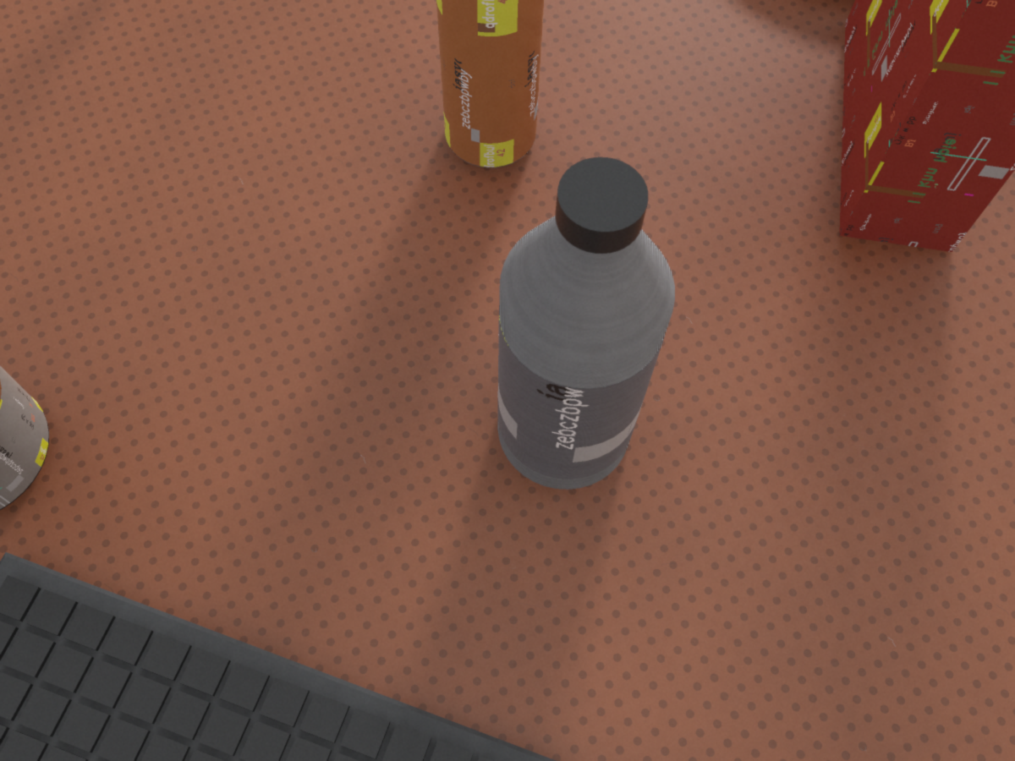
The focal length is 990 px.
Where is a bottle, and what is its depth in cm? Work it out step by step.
Location: (580, 328)
Edges: (499, 321), (668, 324)
Size in the image = √((668 - 499)² + (324 - 321)²) = 169 px
Physical size ≈ 6.3 cm
Depth = focal length × physical size / size in the image = 990 × 6.3 / 169 = 36.9 cm
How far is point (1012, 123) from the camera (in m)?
0.456
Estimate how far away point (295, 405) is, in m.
0.505
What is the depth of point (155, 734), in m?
0.419
